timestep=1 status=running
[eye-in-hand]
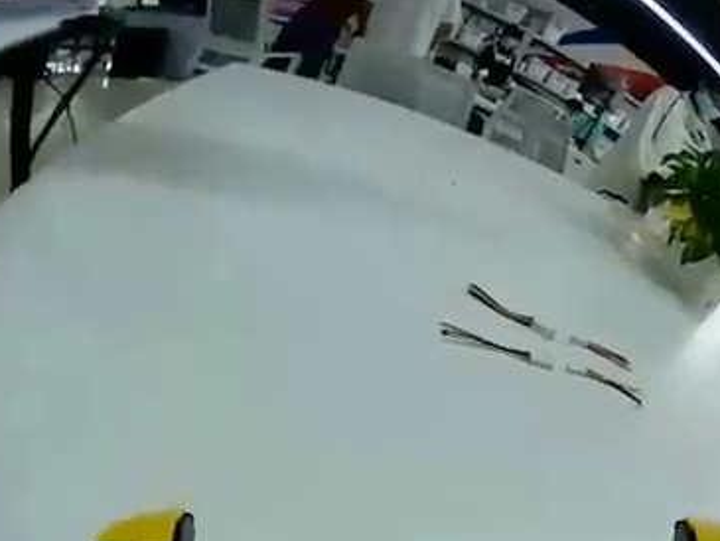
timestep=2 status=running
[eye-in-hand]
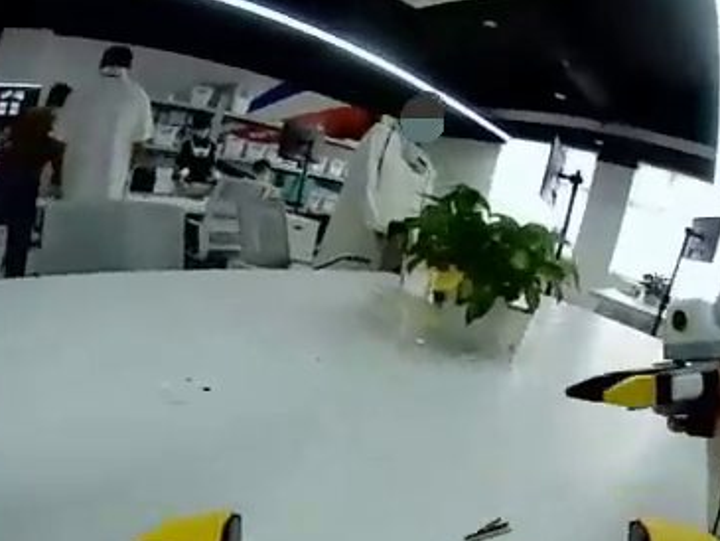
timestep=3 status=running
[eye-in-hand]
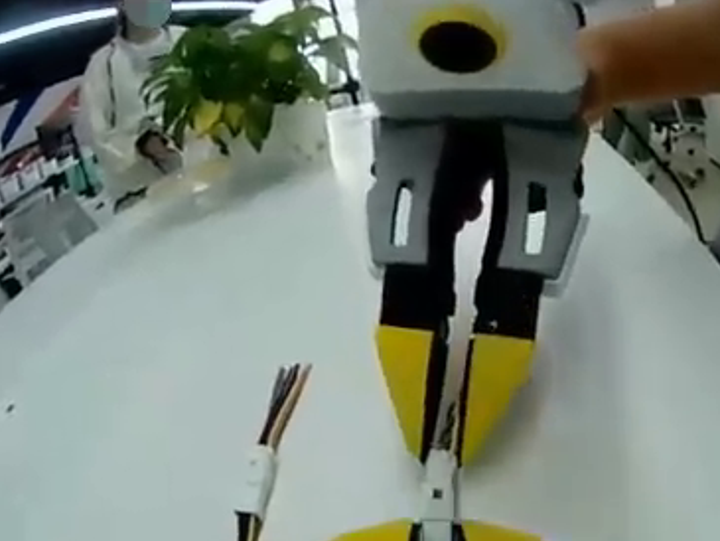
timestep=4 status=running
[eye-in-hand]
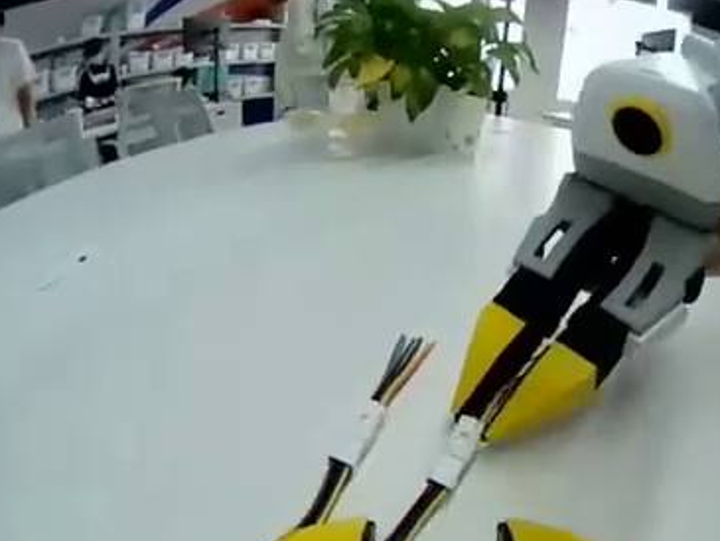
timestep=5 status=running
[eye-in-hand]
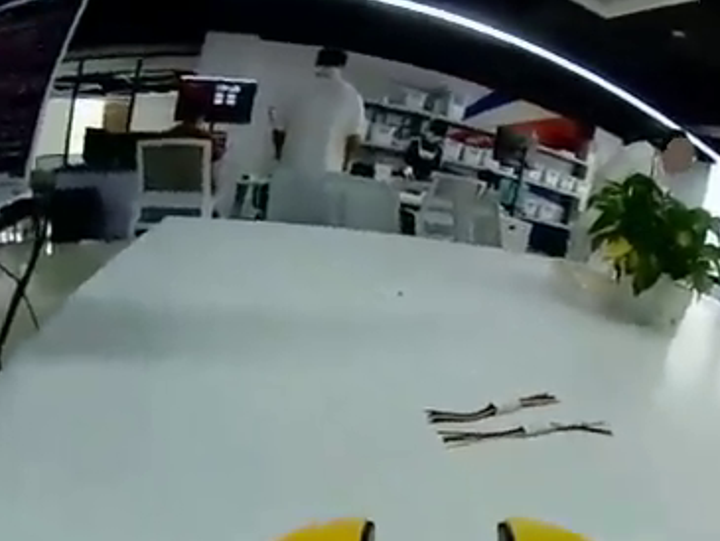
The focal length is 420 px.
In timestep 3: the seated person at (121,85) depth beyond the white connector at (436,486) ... 101.7 centimetres
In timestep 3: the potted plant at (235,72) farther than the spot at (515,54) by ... 49.9 centimetres
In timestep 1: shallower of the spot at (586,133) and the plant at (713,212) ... the plant at (713,212)
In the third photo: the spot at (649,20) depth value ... 17.6 centimetres
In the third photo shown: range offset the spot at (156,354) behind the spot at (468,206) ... 11.3 centimetres
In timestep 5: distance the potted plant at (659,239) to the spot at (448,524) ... 78.6 centimetres
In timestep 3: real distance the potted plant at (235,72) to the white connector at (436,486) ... 66.5 centimetres
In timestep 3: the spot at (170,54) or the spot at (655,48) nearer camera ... the spot at (655,48)
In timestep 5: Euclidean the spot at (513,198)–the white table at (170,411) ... 453.9 centimetres
